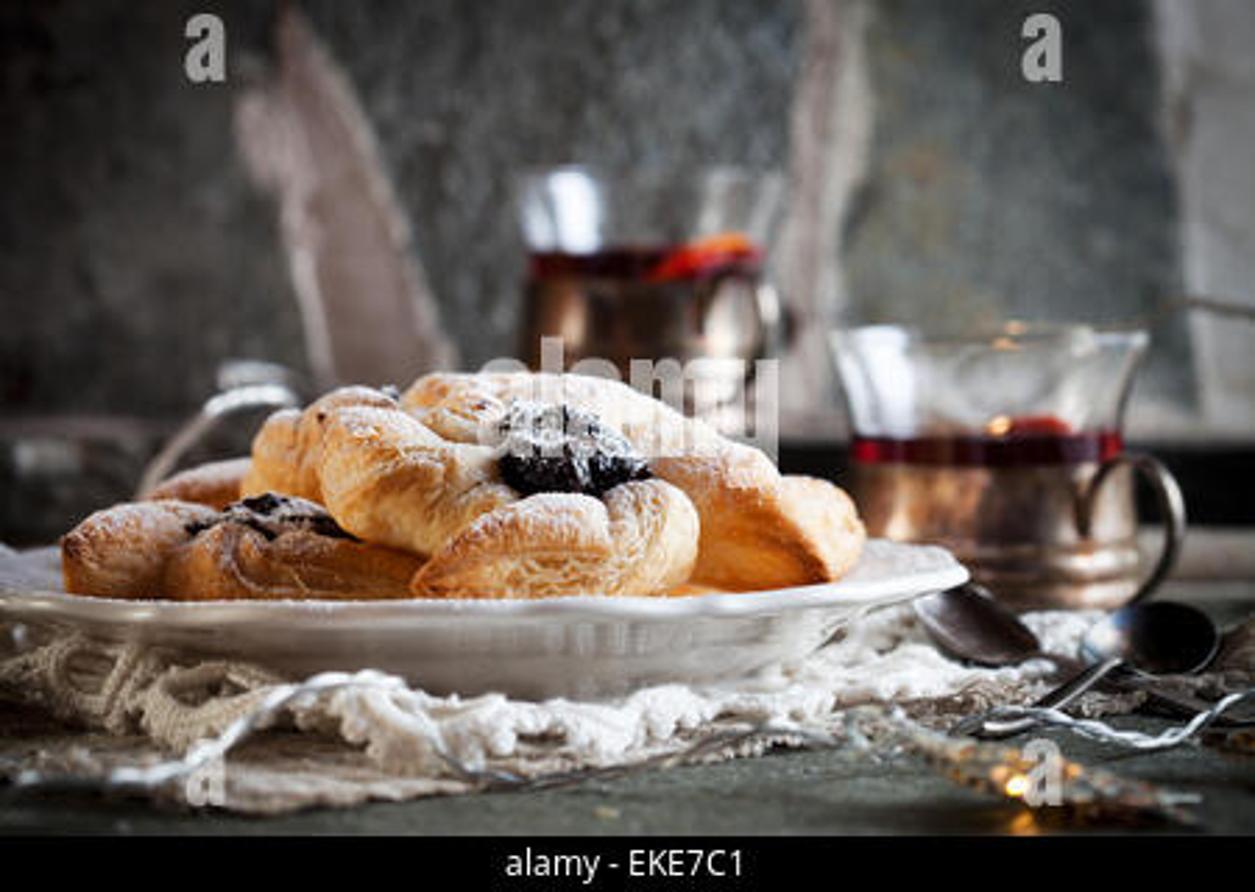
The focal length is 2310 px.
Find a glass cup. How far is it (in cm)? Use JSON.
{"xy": [1008, 455], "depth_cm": 71.3}
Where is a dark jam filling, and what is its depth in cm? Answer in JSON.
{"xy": [274, 517], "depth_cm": 61.2}
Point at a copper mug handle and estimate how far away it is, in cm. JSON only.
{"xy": [1164, 505], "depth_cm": 69.9}
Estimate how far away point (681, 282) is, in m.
0.90
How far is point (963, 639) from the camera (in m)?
0.66
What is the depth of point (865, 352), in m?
0.73
